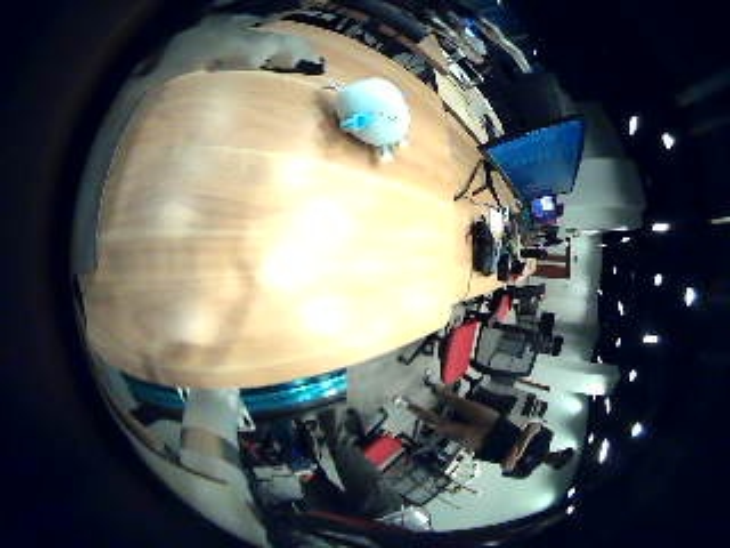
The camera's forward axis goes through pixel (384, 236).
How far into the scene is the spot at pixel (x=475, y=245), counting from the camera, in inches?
24.0
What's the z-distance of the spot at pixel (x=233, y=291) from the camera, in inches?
6.2
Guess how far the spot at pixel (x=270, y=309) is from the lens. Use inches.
7.3
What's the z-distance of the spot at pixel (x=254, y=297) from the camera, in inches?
6.8
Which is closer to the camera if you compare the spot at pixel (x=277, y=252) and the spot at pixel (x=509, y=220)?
spot at pixel (x=277, y=252)
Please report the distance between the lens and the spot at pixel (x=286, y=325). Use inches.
7.7
